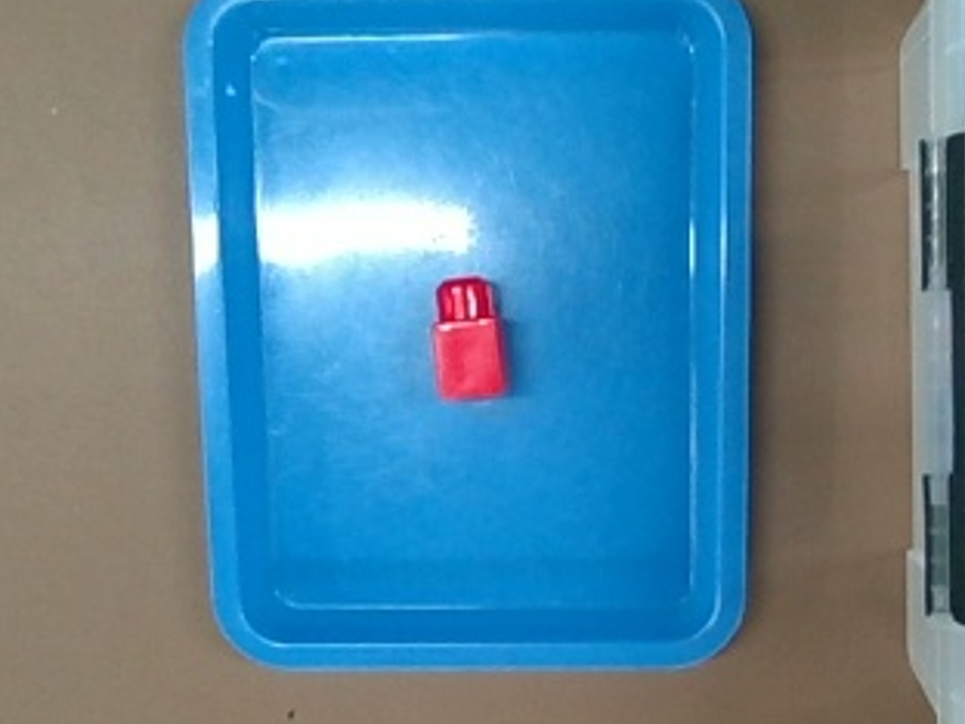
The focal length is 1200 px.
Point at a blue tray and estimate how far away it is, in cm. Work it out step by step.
Pixel: (409, 131)
Edges: (199, 318), (746, 318)
Size in pixels = 746 - 199 = 547 px
Actual size ≈ 26.2 cm
Distance from the camera = focal length · actual size / size in pixels = 1200 · 26.2 / 547 = 57.5 cm
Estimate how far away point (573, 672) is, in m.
0.627
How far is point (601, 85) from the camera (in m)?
0.579
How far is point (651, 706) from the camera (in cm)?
63.0
